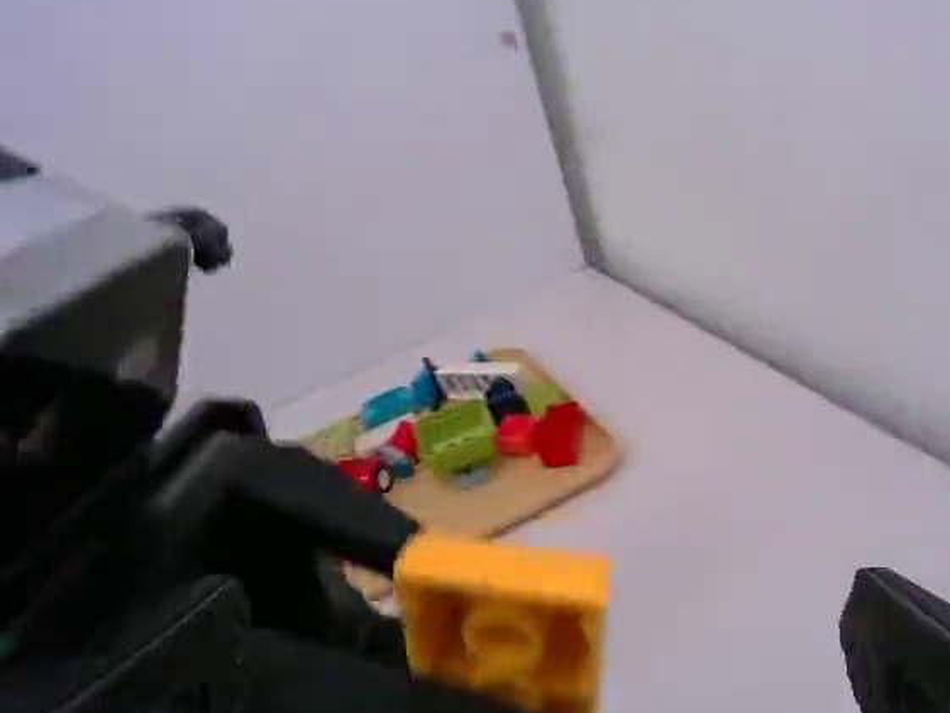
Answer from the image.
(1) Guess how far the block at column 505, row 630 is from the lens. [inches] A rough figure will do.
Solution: Around 4in.
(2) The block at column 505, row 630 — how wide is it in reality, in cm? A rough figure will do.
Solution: Around 3cm.
